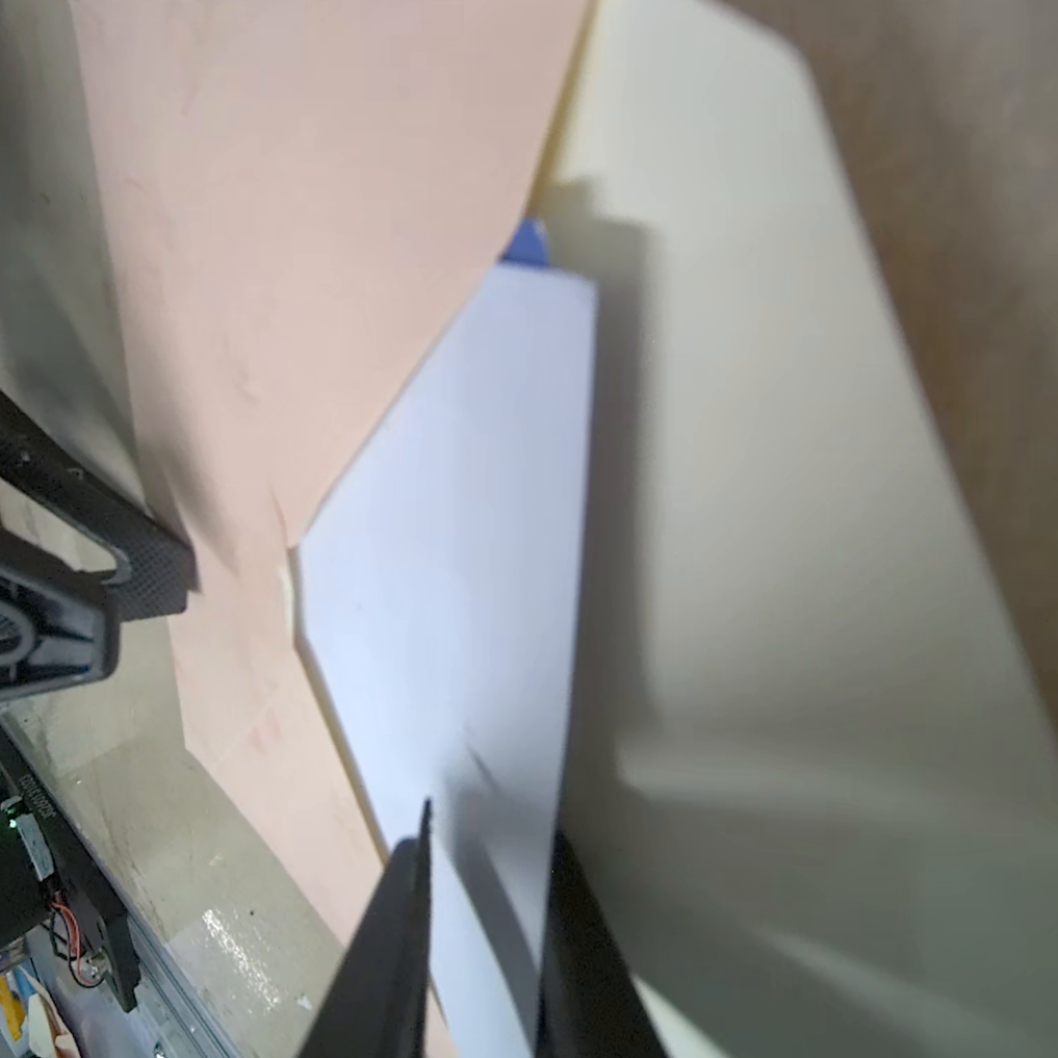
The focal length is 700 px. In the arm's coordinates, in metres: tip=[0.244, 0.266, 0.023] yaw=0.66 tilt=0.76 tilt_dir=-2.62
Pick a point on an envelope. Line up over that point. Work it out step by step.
Envelope: pixel (337, 122)
Where the gripper would land: (500, 860)
Error right in the picture ~ -0.020 m
Error up in the picture ~ 0.087 m
Picture right, in the arm's axes = (cos(yaw), sin(yaw)) = (cos(0.66), sin(0.66)) = (0.790, 0.613)
Picture up, in the arm's axes = (-sin(yaw), cos(yaw)) = (-0.613, 0.790)
Move = error right * picture right + error up * picture up = -0.020 * (0.790, 0.613) + 0.087 * (-0.613, 0.790) = (-0.069, 0.056) m
New position = tip + move = (0.244, 0.266) + (-0.069, 0.056) = (0.175, 0.322) m
Distance to move = sqrt((-0.069)**2 + 0.056**2) = 0.089 m
Lined up already (within 0.02 m)? 0.089 >= 0.02, so no
